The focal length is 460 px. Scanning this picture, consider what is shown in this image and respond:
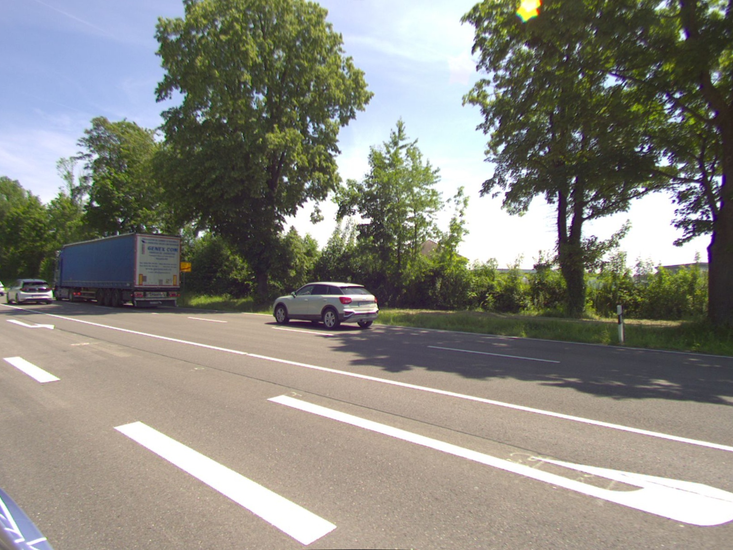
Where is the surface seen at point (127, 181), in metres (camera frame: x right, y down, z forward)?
(-24.27, -9.21, 46.22)

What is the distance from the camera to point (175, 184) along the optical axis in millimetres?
26199

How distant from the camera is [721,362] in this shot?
353 inches

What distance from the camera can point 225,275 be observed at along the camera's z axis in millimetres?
35774

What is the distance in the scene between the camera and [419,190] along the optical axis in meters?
27.1

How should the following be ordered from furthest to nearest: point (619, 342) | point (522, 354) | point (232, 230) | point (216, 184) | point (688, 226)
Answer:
1. point (232, 230)
2. point (216, 184)
3. point (688, 226)
4. point (619, 342)
5. point (522, 354)

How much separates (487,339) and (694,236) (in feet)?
23.3

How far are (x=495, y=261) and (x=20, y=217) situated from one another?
271 ft

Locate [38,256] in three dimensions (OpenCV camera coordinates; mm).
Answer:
(-54501, -3012, 75324)

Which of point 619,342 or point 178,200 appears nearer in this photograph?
point 619,342

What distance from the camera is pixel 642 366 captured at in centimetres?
815

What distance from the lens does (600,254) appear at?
20.7 m

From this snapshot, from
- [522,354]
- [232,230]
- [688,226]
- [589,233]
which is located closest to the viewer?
[522,354]

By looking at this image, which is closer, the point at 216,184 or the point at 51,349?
the point at 51,349

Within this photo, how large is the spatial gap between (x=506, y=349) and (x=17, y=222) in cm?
9017

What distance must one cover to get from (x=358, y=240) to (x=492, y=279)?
28.7 feet

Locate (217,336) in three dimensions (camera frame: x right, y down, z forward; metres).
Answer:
(-4.12, 1.65, 12.61)

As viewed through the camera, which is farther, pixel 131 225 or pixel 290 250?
pixel 131 225

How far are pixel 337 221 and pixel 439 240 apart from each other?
670 cm

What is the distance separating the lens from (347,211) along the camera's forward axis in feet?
89.3

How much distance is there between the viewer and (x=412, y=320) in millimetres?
19529

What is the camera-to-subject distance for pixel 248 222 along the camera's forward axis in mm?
27224

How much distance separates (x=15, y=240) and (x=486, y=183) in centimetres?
8292
